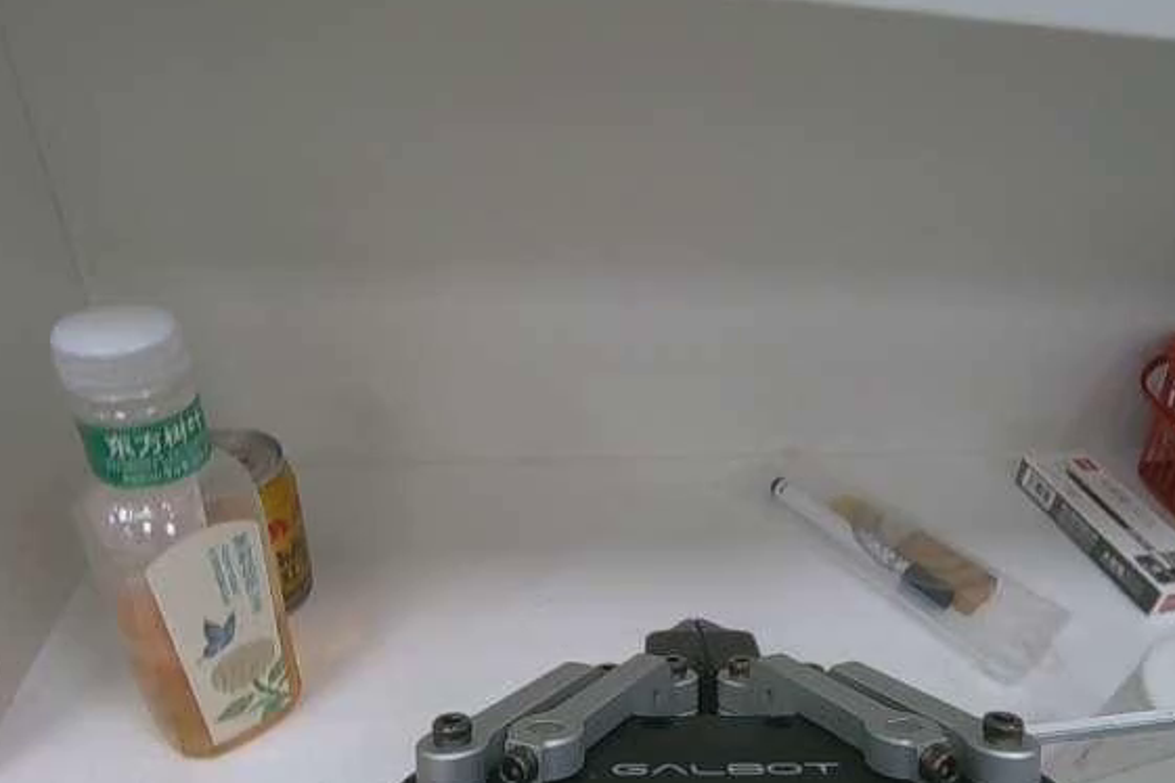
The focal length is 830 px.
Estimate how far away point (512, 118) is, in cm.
44.9
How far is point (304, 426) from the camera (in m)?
0.535
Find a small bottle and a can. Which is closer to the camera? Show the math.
Small bottle: pixel (166, 511), depth ≈ 30.5 cm
Can: pixel (256, 449), depth ≈ 41.6 cm
Depths: 30.5 < 41.6
Answer: small bottle
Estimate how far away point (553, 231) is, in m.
0.490
